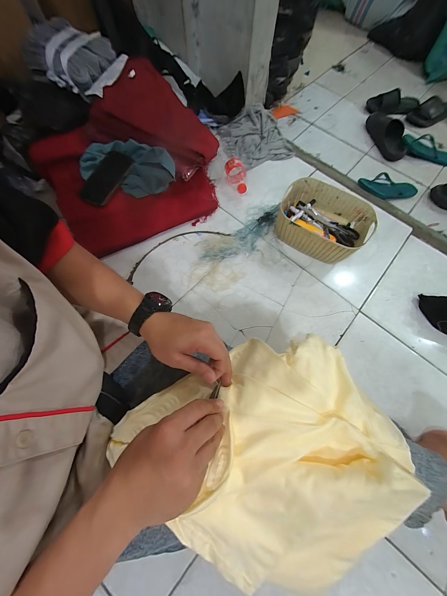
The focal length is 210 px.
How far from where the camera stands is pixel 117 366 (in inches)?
13.52

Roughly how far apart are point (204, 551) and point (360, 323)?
573 mm

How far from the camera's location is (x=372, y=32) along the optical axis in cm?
125.7

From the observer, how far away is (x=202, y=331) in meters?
0.276

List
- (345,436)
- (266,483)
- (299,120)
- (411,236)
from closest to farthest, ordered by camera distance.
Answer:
(266,483) < (345,436) < (411,236) < (299,120)

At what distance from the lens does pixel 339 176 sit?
85.3 centimetres

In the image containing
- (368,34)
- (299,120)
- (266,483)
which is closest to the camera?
(266,483)

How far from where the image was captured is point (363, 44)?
4.196 ft

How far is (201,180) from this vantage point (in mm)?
632

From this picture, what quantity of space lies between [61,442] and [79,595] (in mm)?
122

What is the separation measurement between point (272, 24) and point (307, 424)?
42.48 inches

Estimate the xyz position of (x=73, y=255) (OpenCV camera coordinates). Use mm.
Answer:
(-217, -62, 309)

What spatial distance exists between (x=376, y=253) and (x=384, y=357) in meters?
0.327

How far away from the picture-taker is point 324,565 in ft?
0.978

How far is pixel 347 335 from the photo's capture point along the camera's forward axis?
57.8 centimetres

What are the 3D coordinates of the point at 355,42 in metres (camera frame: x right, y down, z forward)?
(0.823, -1.595, 1.330)

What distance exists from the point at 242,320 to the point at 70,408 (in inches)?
16.50

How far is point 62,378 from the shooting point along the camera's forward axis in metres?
0.245

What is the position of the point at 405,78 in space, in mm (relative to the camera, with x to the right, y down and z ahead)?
(956, -1152, 1116)

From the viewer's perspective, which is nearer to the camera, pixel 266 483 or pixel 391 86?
pixel 266 483

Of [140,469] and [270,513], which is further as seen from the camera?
[270,513]

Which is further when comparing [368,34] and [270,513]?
[368,34]

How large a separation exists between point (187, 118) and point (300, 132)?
23.79 inches
